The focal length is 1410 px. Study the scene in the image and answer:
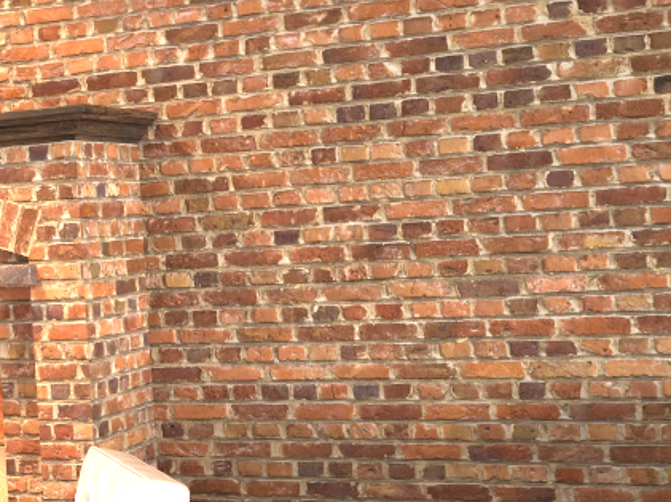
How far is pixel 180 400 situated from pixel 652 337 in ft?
6.12

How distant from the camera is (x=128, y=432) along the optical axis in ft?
18.3

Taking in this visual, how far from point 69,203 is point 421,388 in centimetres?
151

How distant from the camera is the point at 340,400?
5571 mm

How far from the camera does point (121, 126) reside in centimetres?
557

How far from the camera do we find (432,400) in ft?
17.9

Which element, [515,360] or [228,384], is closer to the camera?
[515,360]

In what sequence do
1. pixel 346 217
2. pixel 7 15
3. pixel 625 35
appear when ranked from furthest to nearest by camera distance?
pixel 7 15 > pixel 346 217 > pixel 625 35

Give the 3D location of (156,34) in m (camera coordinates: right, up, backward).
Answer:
(-0.73, 0.89, -5.75)

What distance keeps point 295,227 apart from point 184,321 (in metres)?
0.62

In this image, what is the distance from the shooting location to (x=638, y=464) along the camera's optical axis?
5.24 metres

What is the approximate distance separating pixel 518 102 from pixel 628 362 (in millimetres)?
1017

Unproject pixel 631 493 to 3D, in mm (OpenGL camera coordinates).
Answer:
(1050, -869, -5252)

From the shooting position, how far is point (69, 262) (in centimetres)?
531

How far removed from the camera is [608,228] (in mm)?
5243

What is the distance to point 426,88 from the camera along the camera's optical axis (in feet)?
17.8

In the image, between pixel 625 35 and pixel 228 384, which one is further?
pixel 228 384

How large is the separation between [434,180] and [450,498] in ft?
3.94

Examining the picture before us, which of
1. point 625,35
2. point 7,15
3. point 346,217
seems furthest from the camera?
point 7,15

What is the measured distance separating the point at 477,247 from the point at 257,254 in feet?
2.88

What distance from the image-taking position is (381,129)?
5.48m

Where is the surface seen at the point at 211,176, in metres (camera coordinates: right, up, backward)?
(-0.50, 0.30, -5.70)
